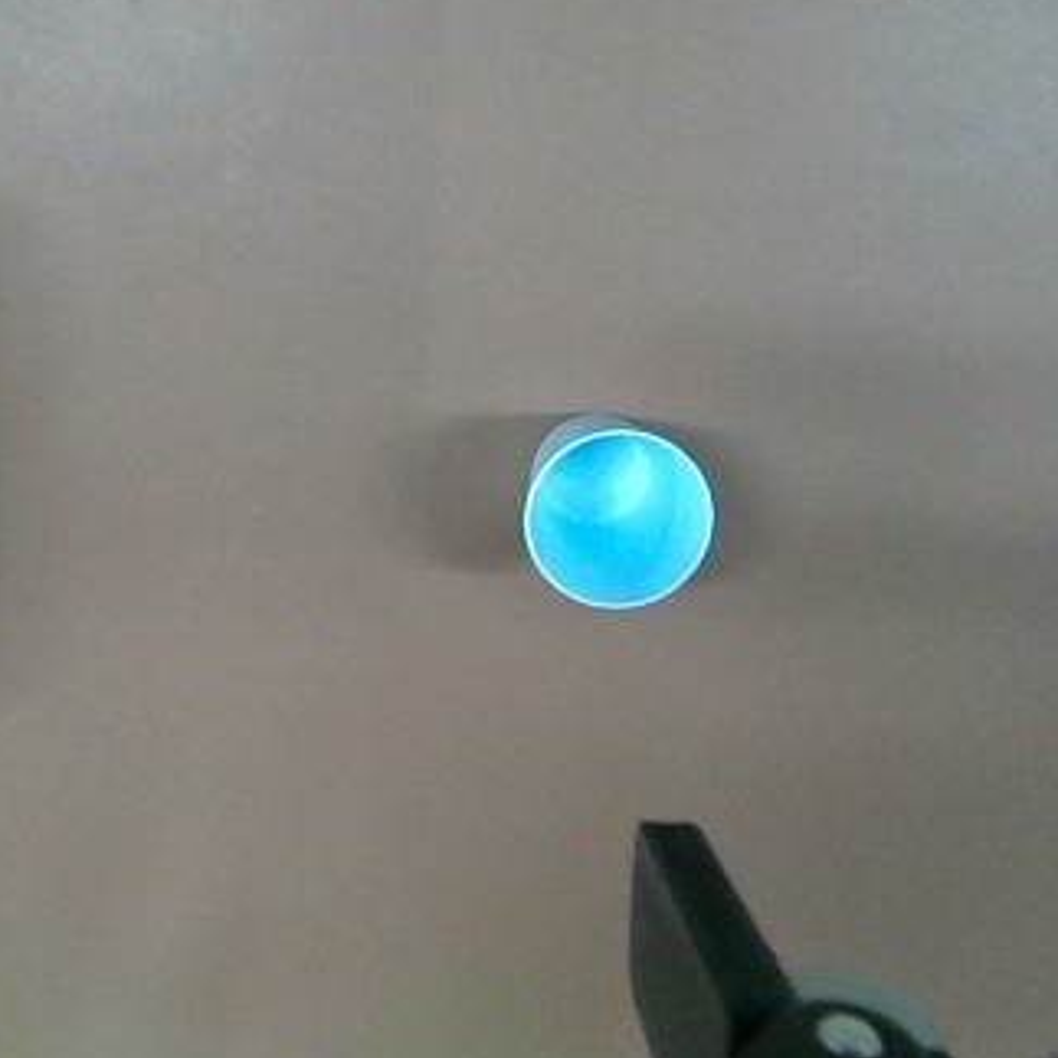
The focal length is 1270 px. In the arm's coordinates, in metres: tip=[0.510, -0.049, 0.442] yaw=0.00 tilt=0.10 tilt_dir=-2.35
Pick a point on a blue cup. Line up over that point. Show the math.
Blue cup: at (617, 525)
Spot straight below the gripper: (386, 390)
Gap right in the image ≈ 0.106 m
Gap up in the image ≈ -0.061 m
Image right, in the arm's axes = (cos(yaw), sin(yaw)) = (cos(0.00), sin(0.00)) = (1.000, 0.000)
Image up, in the arm's axes = (-sin(yaw), cos(yaw)) = (0.000, 1.000)
Move = gap right · image right + gap up · image up = 0.106 · (1.000, 0.000) + (-0.061) · (0.000, 1.000) = (0.106, -0.061) m
Goal = tip + move = (0.510, -0.049) + (0.106, -0.061) = (0.616, -0.110) m
Length of the move = √(0.106² + (-0.061)²) = 0.122 m
Lined up already (within 0.02 m)? 0.122 ≥ 0.02, so no
